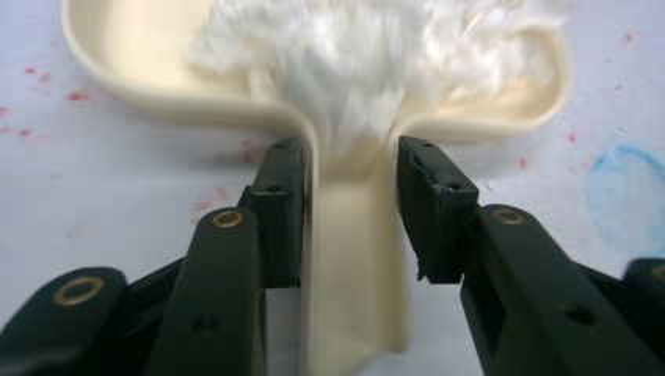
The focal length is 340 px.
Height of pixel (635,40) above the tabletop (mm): 0
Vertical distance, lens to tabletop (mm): 113
